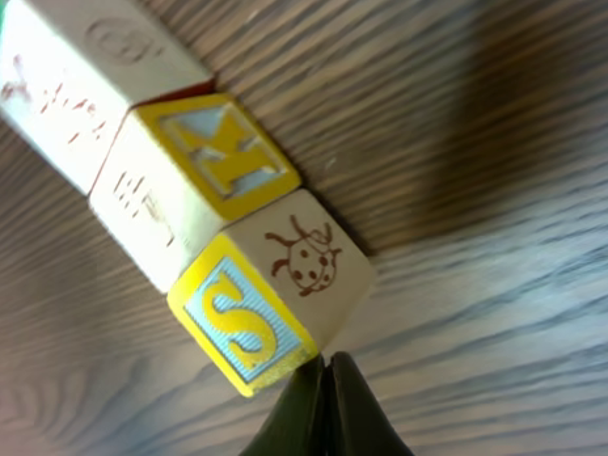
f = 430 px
Operator: From this photo, how wide is the yellow-lettered end block at (236, 165)? Give it in inches.
Robot: 1.2 inches
Operator: What width must the gripper clear to close on the cream wooden cube at (270, 290)? Give it in inches.
Robot: 1.3 inches
Operator: What's the distance to the yellow-lettered end block at (236, 165) from the camera position? Give it in inches.
Robot: 3.9 inches
Operator: How long is the cream wooden cube at (270, 290) please? Give it in inches.
Robot: 1.8 inches
